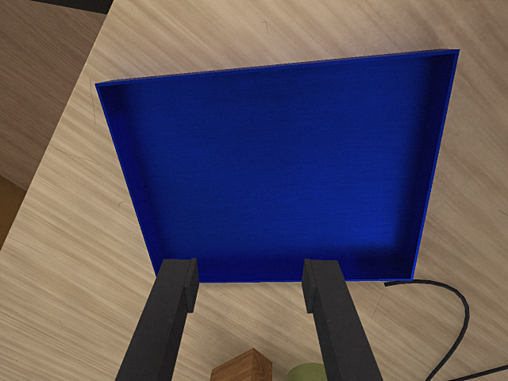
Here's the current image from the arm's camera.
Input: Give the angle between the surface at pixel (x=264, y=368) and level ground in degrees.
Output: approximately 90°
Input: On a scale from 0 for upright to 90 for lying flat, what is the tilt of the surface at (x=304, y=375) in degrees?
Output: approximately 3°
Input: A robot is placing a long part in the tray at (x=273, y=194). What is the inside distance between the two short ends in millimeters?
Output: approximately 229 millimeters
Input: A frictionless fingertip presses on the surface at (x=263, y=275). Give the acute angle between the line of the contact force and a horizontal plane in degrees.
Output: approximately 0°
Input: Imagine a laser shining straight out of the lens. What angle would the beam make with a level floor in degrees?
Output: approximately 63°
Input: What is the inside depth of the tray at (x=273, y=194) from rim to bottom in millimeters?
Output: approximately 22 millimeters
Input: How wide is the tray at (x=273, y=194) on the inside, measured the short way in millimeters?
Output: approximately 178 millimeters
